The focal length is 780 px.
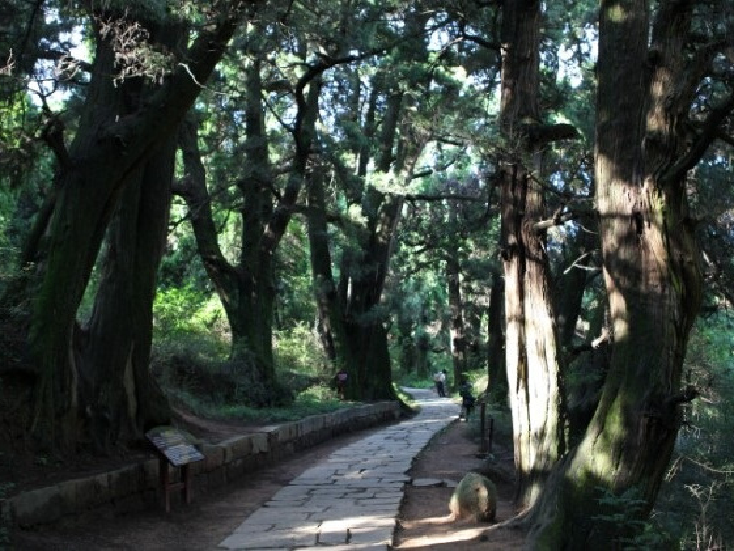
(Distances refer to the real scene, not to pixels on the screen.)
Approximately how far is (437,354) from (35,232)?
191ft

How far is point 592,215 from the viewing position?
7710 mm

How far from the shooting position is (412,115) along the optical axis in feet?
30.8

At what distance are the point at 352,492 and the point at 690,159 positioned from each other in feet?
20.3

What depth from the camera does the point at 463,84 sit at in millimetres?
18027

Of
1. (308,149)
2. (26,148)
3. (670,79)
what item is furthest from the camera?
(308,149)

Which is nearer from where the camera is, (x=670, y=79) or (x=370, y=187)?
(x=670, y=79)

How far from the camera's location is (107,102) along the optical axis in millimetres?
8895

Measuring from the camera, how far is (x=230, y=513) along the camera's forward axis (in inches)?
353

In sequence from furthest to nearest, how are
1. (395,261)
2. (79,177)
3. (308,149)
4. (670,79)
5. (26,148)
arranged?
(395,261) > (308,149) > (26,148) > (79,177) > (670,79)

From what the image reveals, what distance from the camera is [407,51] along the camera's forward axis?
13432 millimetres

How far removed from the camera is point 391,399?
24.9 m

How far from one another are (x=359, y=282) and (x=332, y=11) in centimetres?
1215

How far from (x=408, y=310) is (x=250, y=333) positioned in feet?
94.7

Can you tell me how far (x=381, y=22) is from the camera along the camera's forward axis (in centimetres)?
1271

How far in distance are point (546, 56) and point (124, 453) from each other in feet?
33.3

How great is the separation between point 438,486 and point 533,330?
330cm

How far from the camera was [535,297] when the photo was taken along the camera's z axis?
28.5ft

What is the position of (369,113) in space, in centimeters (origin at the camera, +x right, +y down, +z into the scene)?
(8, -509, 2453)

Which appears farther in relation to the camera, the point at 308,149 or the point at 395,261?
the point at 395,261

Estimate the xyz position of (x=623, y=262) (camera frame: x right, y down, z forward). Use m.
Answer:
(2.12, -0.11, 6.43)

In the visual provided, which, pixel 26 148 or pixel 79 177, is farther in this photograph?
pixel 26 148

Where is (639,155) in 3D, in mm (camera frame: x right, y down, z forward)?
(2300, -1017, 6588)
